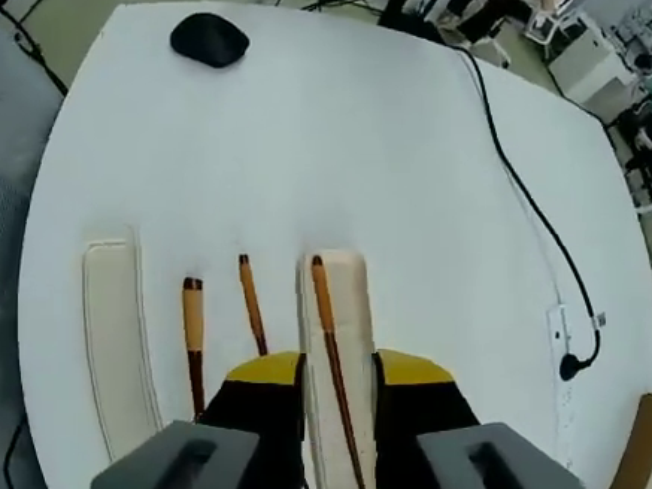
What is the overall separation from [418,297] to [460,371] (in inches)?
3.56

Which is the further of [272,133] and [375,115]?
[375,115]

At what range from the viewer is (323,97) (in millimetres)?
326

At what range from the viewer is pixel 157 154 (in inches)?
9.99

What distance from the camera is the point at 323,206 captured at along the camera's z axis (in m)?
0.286

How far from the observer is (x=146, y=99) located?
26.5 centimetres

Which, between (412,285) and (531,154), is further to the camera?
(531,154)

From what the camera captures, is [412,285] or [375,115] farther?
[375,115]

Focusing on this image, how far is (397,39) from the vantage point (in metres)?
0.407

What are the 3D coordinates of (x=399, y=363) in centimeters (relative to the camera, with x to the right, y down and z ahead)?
(2.4, 4.0, 10.0)

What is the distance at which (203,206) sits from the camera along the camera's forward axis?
25.5 cm

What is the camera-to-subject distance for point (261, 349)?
0.767ft

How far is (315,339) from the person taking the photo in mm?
244

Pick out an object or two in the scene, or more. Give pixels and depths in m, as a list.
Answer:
- spoon (194, 342): 0.218 m
- cutlery case (339, 371): 0.240 m
- lid (117, 342): 0.200 m

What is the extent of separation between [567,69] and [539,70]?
0.365 m

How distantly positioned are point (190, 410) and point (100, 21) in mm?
1991

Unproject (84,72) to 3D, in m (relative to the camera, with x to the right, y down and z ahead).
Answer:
(-0.289, -0.193, 0.248)

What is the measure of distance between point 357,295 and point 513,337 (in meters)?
0.204
